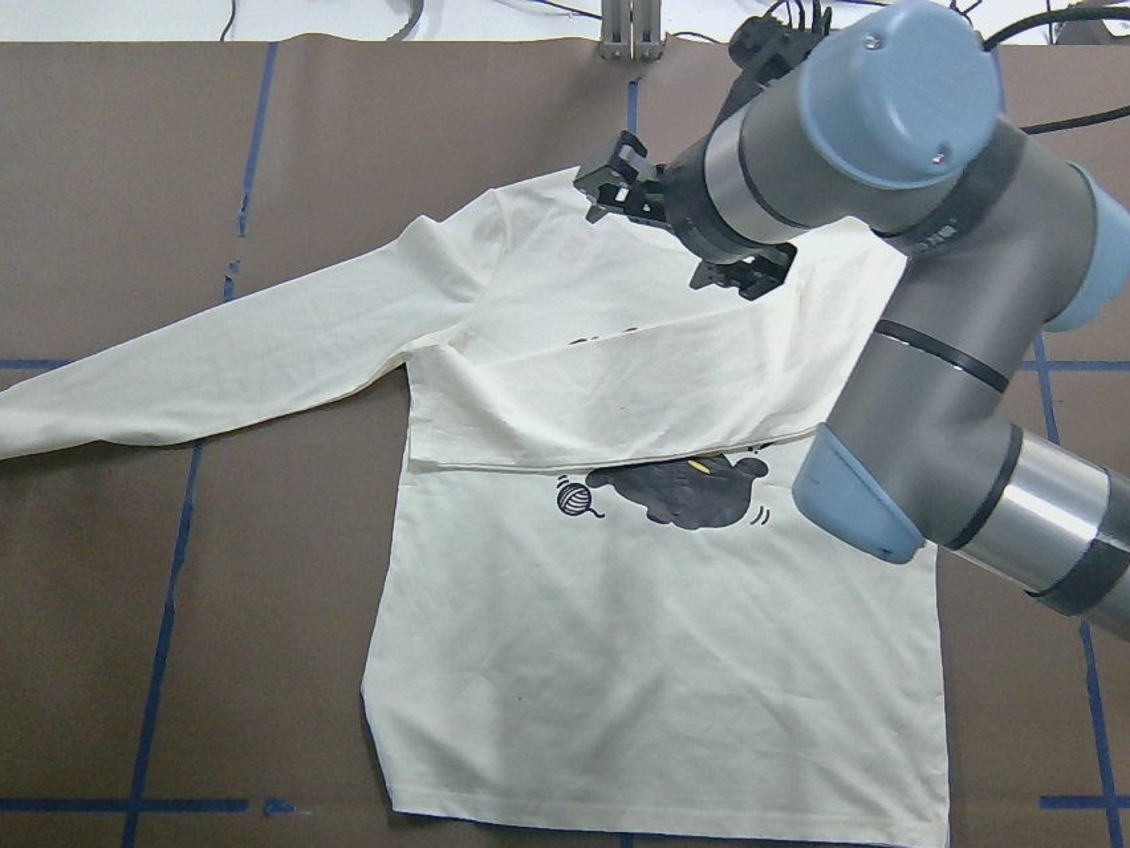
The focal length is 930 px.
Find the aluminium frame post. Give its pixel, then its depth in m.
(630, 29), 0.990 m
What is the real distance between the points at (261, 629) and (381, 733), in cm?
14.4
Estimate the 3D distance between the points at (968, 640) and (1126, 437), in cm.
25.8
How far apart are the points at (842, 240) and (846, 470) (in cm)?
54.0
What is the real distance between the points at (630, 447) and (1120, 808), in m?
0.51
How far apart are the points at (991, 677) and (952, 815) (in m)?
0.12
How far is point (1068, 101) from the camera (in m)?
1.02
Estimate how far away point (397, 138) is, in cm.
98.7
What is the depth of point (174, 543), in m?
0.83
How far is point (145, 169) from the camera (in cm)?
97.6
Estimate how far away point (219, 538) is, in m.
0.83
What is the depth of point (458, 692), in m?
0.78
